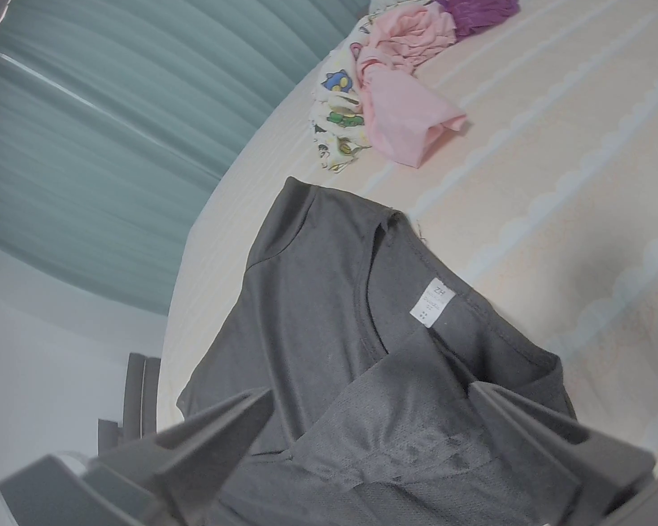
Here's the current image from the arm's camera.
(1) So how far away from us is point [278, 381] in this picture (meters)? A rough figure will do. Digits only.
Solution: 0.23
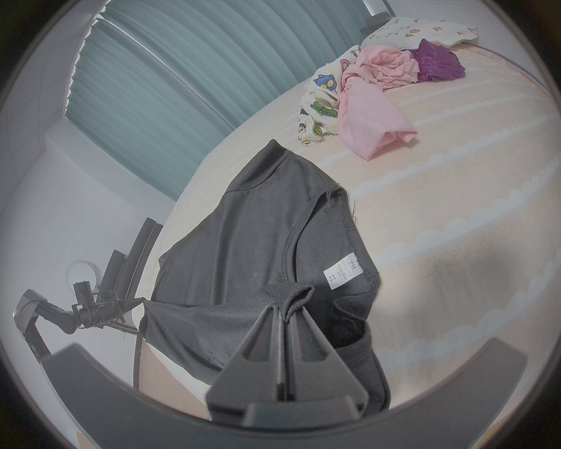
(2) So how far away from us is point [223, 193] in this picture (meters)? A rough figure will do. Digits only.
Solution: 0.39
